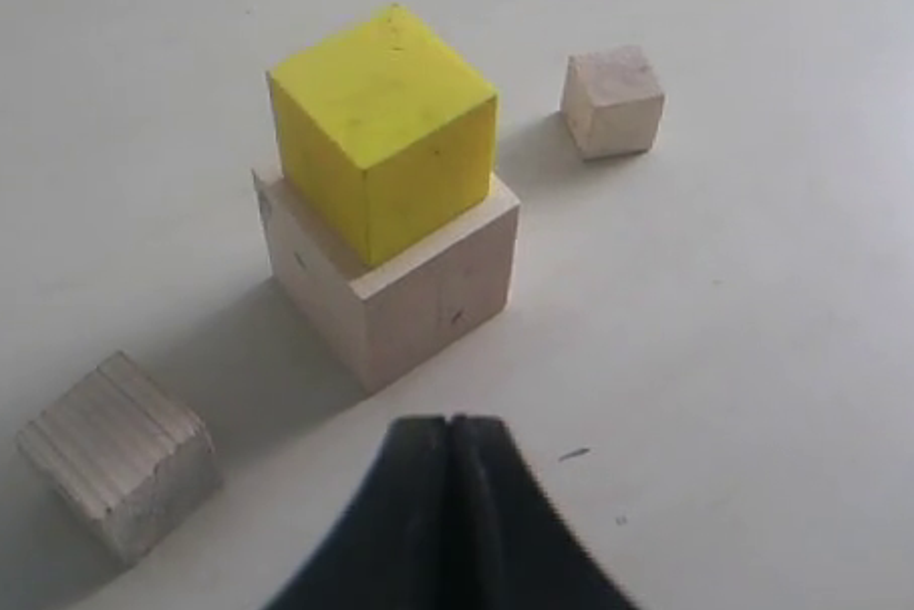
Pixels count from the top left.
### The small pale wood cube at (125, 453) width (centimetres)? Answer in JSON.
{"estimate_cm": 7}

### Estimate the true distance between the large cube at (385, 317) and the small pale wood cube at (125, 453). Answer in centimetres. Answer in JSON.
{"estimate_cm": 11}

